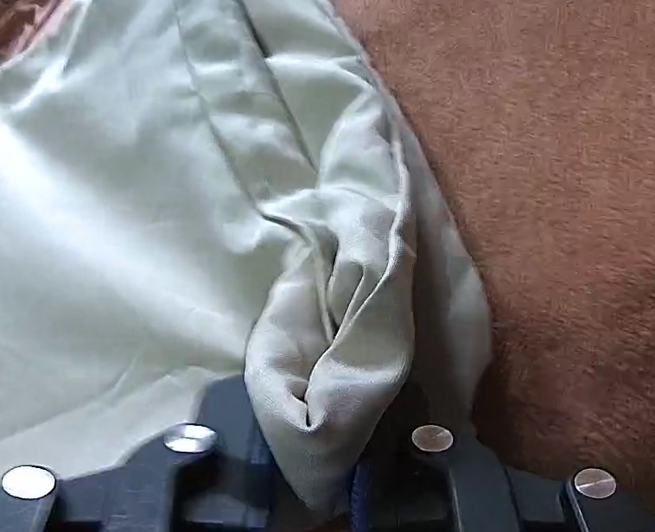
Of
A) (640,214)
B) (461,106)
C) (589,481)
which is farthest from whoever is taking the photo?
(461,106)

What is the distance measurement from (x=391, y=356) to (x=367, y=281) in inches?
0.57

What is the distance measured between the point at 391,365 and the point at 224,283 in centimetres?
6.5

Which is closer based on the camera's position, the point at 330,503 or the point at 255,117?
the point at 330,503

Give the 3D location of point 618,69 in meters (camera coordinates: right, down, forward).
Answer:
(0.080, -0.051, 0.124)

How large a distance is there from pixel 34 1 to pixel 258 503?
2.676 feet

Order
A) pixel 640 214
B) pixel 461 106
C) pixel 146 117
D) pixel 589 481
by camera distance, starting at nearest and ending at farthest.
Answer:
pixel 589 481 → pixel 640 214 → pixel 461 106 → pixel 146 117

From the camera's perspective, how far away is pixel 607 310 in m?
0.109

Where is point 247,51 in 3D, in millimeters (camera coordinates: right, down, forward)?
(-26, -69, 162)

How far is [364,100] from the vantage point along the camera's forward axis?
138 millimetres

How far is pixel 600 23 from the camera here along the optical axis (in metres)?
0.130

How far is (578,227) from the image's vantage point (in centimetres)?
11.8

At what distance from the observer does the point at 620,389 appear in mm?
102

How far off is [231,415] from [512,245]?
0.078 m

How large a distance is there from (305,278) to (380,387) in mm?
32

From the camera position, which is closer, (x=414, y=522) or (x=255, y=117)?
(x=414, y=522)

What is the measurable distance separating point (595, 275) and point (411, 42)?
0.335 ft

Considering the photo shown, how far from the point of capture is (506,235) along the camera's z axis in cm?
12.9

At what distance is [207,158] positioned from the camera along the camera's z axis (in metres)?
0.156

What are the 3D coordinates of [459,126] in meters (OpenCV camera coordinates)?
(0.038, -0.040, 0.148)

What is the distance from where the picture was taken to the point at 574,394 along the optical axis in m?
0.107

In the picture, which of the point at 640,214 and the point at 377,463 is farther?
the point at 640,214

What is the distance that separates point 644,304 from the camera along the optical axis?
0.104m
